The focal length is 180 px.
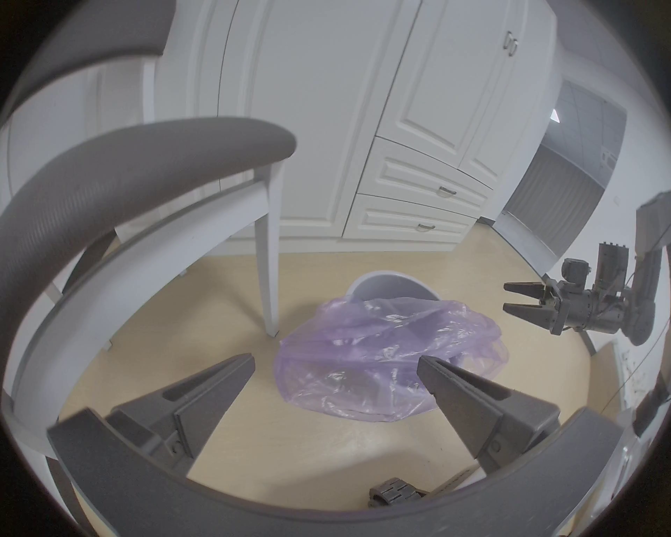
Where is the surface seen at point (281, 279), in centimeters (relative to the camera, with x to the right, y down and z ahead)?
(-17.5, 3.5, 57.4)

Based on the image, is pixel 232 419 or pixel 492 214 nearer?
pixel 232 419

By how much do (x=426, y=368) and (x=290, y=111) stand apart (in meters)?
0.51

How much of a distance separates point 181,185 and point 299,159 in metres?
0.43

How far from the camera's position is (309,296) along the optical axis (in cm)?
55.4

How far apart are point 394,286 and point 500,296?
0.98 metres

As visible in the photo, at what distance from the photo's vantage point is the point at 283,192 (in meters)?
0.48

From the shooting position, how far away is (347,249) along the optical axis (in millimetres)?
736

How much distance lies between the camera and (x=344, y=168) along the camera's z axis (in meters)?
0.48

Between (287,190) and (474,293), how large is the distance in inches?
37.87

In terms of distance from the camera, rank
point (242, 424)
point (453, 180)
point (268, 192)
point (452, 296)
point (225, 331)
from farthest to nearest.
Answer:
point (452, 296) > point (453, 180) > point (225, 331) > point (242, 424) > point (268, 192)

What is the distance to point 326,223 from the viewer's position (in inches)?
23.87

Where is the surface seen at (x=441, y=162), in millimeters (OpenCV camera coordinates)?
(377, -377, 529)

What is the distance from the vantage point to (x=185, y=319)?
0.39 meters

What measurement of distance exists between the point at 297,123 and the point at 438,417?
83.0cm

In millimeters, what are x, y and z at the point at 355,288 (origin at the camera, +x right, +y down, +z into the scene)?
(35, 34, 304)

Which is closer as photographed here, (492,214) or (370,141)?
(370,141)

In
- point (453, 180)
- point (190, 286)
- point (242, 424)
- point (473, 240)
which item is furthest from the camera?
point (473, 240)

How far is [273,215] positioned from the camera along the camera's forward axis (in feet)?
0.69

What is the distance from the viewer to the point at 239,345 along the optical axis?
0.40m

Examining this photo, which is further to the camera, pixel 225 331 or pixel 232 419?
pixel 225 331

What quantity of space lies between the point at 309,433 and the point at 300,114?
0.71 metres

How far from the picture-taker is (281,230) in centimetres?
57.3
